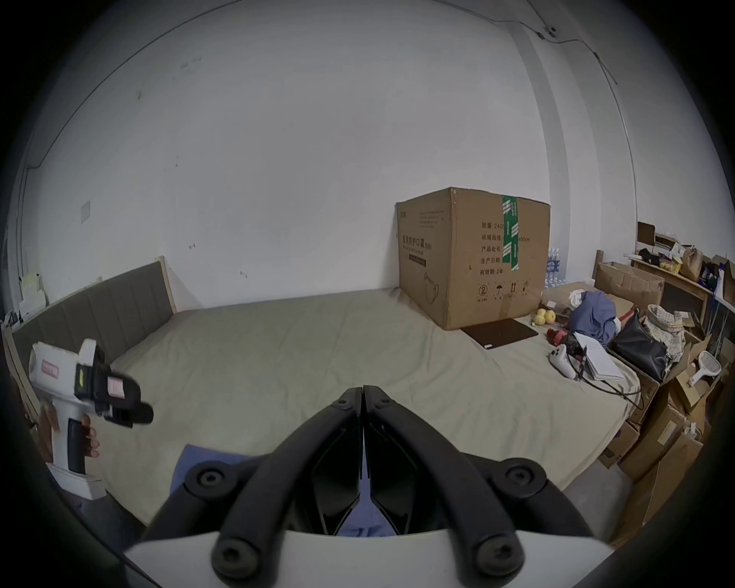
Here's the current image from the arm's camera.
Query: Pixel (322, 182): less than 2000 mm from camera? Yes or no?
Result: yes
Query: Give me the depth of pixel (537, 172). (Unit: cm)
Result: 121.4
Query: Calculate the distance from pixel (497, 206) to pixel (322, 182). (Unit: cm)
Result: 87.4
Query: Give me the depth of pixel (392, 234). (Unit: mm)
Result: 1220
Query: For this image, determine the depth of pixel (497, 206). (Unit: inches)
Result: 25.1
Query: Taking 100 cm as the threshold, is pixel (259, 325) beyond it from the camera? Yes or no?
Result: no
